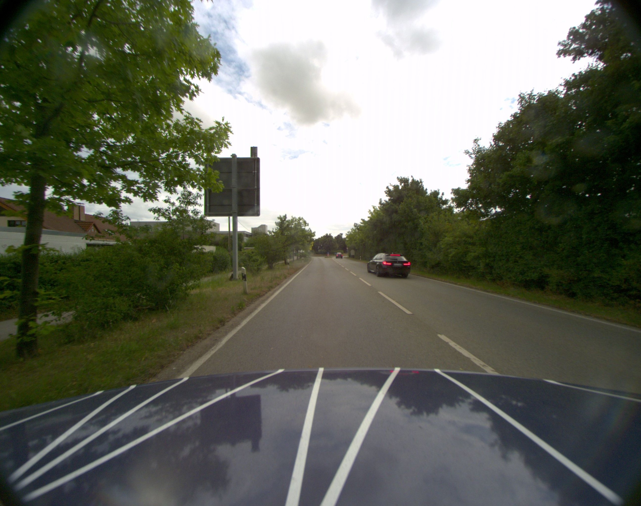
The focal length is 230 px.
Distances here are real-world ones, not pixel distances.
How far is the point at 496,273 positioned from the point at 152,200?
12.8m

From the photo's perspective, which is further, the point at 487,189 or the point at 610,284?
the point at 487,189

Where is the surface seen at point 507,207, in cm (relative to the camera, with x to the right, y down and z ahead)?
(773, -199, 935)

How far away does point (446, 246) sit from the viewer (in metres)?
12.9

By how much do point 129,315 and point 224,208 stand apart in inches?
380

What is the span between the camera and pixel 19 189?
329cm

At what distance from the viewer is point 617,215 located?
19.6 ft

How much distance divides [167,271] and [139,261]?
36.7 inches

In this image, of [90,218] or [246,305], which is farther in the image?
[246,305]

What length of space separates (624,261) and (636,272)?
0.40 m

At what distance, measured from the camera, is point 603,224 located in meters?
6.27

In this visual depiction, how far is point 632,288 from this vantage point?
19.0 ft

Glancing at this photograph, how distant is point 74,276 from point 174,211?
260 centimetres

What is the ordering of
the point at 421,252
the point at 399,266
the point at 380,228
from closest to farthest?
1. the point at 399,266
2. the point at 421,252
3. the point at 380,228

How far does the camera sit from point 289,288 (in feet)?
34.6

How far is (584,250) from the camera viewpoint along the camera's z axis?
22.2ft

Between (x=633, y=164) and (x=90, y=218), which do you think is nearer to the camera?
(x=90, y=218)

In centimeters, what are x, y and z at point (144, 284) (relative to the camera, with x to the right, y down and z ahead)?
(-431, 72, 546)

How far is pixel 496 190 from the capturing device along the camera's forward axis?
887 centimetres

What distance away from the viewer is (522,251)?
349 inches

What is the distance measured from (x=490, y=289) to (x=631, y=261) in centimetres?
375

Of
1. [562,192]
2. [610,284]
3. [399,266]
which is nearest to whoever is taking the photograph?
[610,284]

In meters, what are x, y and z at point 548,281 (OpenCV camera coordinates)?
(8.01, 0.90, 7.97)
